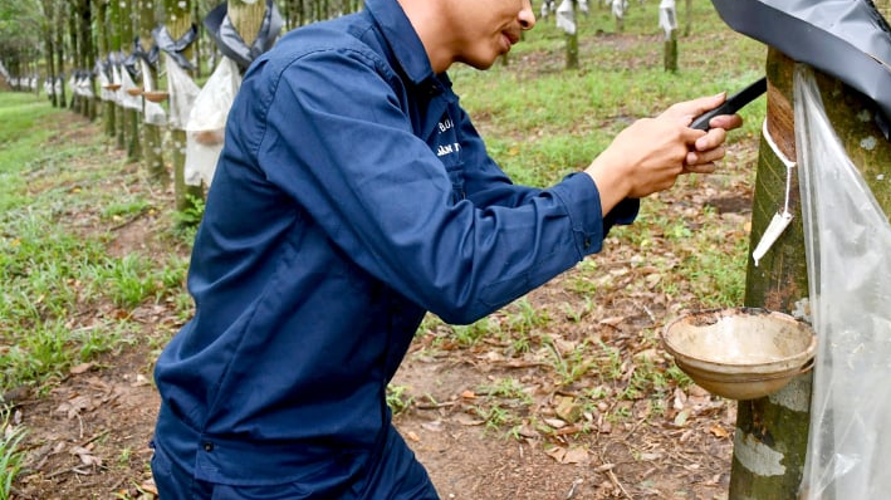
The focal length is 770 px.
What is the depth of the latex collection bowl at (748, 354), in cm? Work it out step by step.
Opposite edges: (665, 348), (815, 334)
Real size ≈ 32.6 cm
Apparent size = √((815 - 665)² + (348 - 334)²) = 151 px
Depth = focal length · real size / apparent size = 770 · 32.6 / 151 = 166.2 cm
